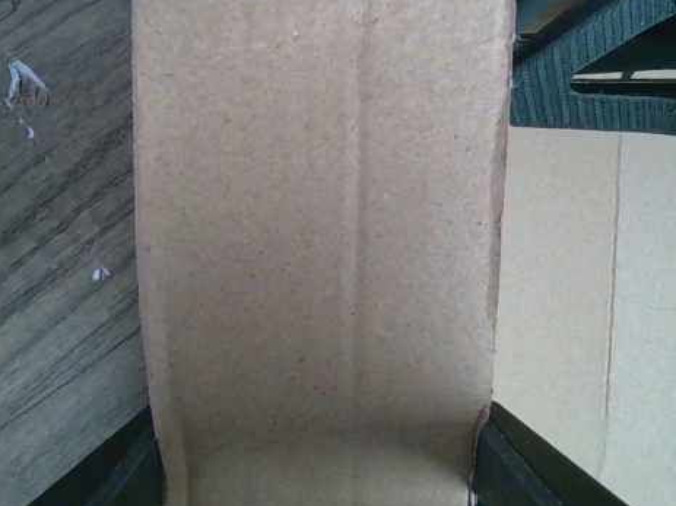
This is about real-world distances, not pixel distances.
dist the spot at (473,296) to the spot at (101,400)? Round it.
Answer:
14 cm.
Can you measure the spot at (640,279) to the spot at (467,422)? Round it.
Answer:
19 cm.
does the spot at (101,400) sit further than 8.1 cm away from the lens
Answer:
Yes.
